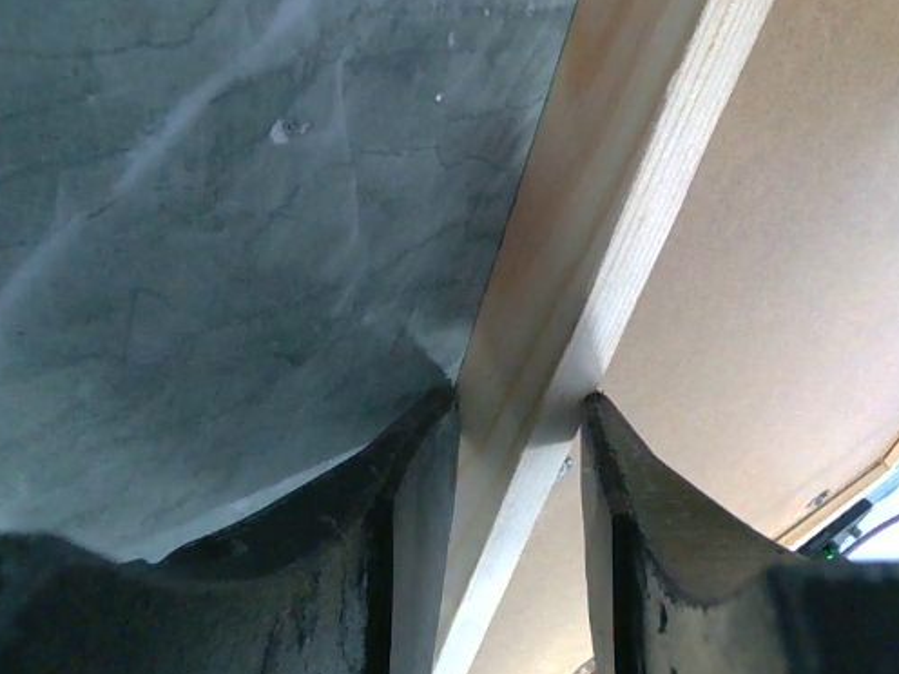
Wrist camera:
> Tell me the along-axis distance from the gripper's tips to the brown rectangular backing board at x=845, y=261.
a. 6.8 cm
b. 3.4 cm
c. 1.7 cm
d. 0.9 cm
a
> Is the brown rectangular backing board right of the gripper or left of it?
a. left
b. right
b
